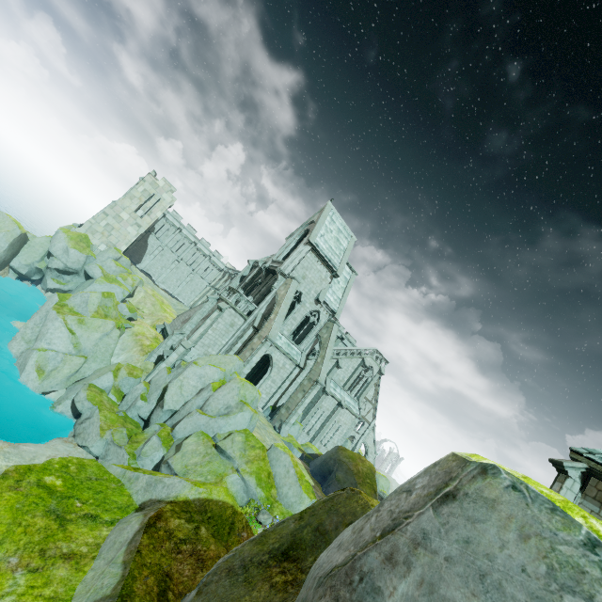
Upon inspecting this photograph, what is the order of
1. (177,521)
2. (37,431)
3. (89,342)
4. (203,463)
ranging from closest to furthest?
1. (177,521)
2. (203,463)
3. (37,431)
4. (89,342)

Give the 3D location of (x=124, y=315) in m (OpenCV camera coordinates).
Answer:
(-18.79, 1.55, 32.06)

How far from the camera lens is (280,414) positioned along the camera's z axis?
27.8 metres

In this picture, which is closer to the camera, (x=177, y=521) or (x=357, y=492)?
(x=357, y=492)

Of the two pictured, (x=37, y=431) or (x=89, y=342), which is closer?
(x=37, y=431)

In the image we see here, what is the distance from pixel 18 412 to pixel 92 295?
965cm

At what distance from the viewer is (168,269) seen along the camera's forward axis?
57000 mm

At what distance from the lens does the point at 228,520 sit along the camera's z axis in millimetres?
5230

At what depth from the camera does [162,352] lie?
27.9 meters

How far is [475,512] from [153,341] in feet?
105

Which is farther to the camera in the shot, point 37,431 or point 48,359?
point 48,359

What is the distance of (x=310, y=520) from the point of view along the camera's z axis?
9.71ft

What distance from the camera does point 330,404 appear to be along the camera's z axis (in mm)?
34750

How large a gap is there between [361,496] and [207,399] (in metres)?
17.8

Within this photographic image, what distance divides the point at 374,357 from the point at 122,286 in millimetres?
34740

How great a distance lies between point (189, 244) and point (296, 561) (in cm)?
6156

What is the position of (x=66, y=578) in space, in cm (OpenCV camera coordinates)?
(-288, 340, 370)

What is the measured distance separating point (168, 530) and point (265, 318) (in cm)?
2453

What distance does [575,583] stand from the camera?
111cm

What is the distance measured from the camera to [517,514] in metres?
1.35

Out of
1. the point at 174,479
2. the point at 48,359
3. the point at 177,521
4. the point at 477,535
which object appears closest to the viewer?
the point at 477,535

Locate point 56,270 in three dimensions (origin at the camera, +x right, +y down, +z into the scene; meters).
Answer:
(-29.88, -3.74, 36.84)

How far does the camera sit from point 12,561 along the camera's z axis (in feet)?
11.8
